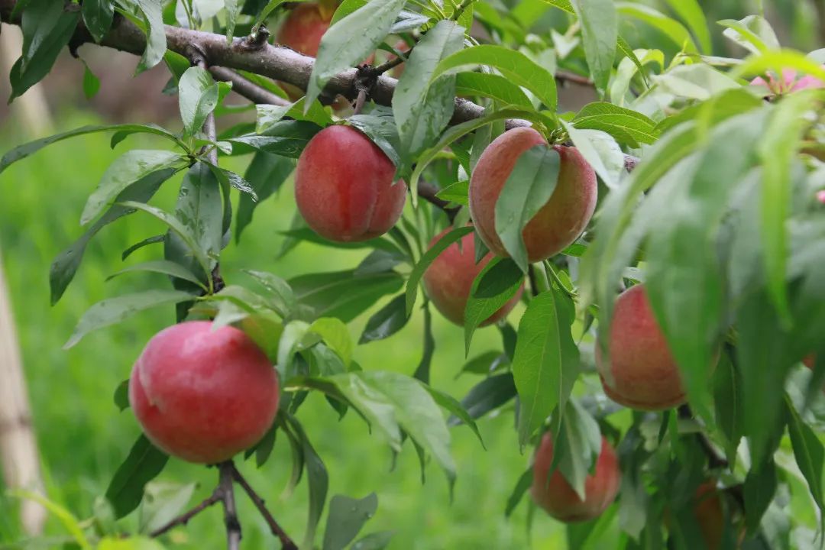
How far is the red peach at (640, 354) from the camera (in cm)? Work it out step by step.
Edge pixels: (621, 293), (668, 409)
Physical span ≈ 6.0 cm
Apparent span = √((668 − 621)² + (409 − 293)²) = 125 px
Focal length ≈ 3750 px
Distance from the camera = focal length × physical span / apparent span = 3750 × 6.0 / 125 = 180.0 cm
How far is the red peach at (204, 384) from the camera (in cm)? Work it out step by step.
Edge pixels: (129, 392), (279, 392)
Physical span ≈ 7.1 cm
Apparent span = 279 − 129 = 150 px
Distance from the camera = focal length × physical span / apparent span = 3750 × 7.1 / 150 = 177.5 cm
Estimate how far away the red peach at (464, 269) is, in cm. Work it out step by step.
Edge pixels: (430, 242), (505, 317)
Physical span ≈ 5.7 cm
Apparent span = √((505 − 430)² + (317 − 242)²) = 106 px
Distance from the camera = focal length × physical span / apparent span = 3750 × 5.7 / 106 = 201.7 cm
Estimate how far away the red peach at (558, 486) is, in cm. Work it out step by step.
Edge pixels: (550, 433), (550, 516)
Physical span ≈ 4.6 cm
Apparent span = 516 − 433 = 83 px
Distance from the camera = focal length × physical span / apparent span = 3750 × 4.6 / 83 = 207.8 cm
